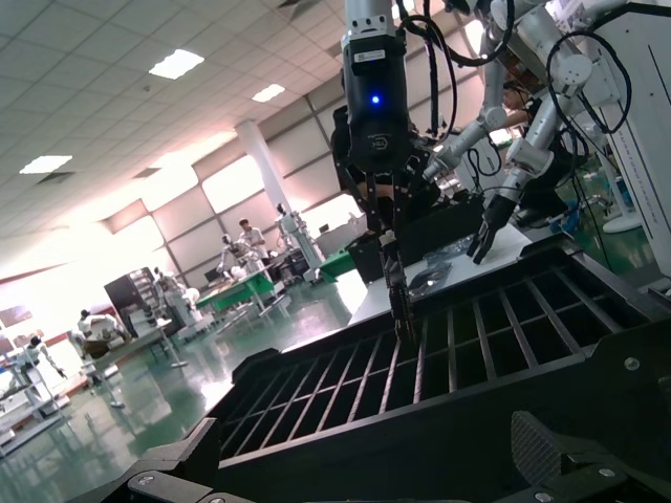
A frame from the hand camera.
### Point <221, 79> closer than 10 m to the lens? Format: JSON
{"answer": true}

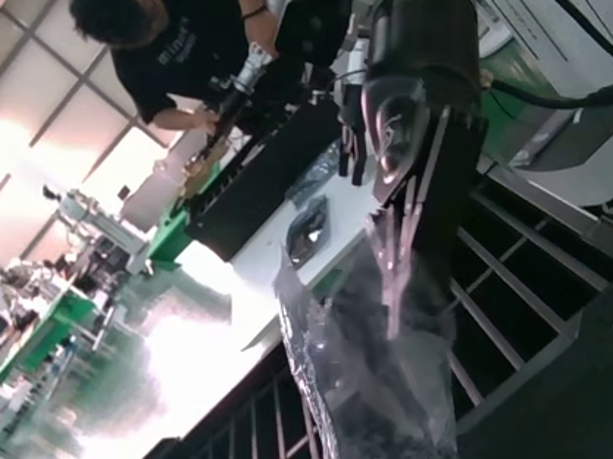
### Point <255, 193> closer than 4 m to the lens? Format: JSON
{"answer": true}

